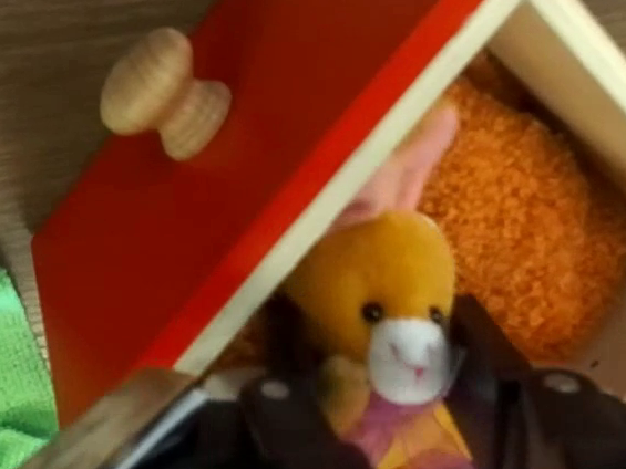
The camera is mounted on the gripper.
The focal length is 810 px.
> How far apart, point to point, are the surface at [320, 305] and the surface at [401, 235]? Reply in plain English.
Measured in 3D, the distance from the surface at [320, 305] to the surface at [401, 235] is 21 millimeters.
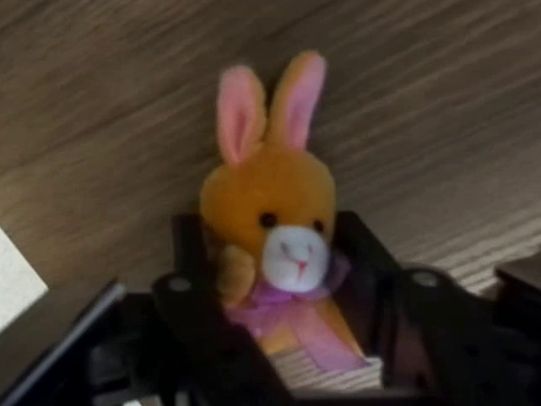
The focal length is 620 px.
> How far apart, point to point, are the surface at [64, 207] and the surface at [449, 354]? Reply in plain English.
Measured in 3D, the distance from the surface at [64, 207] to the surface at [449, 354] is 126 millimeters.
